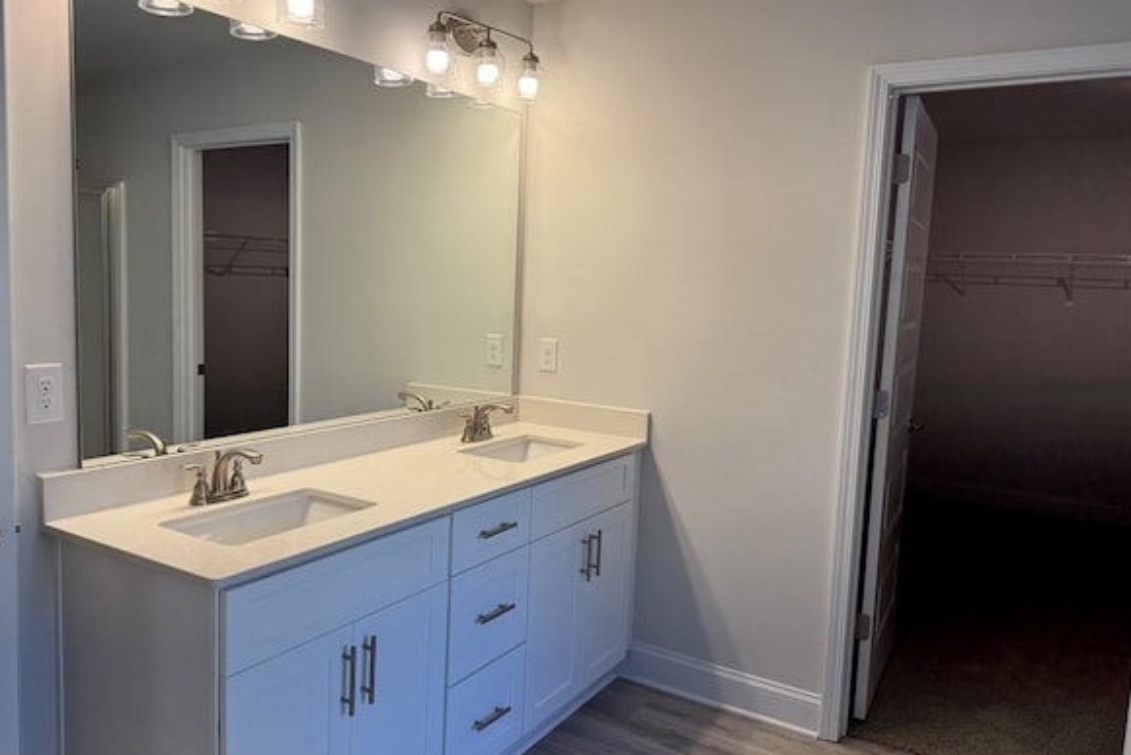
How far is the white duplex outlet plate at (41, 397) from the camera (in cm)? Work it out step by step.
Endpoints: (43, 363), (45, 424)
True size ≈ 12.7 cm
Apparent size = sqrt((45 - 43)^2 + (424 - 363)^2) = 61 px
Focal length ≈ 870 px
Distance = focal length * true size / apparent size = 870 * 12.7 / 61 = 181.1 cm
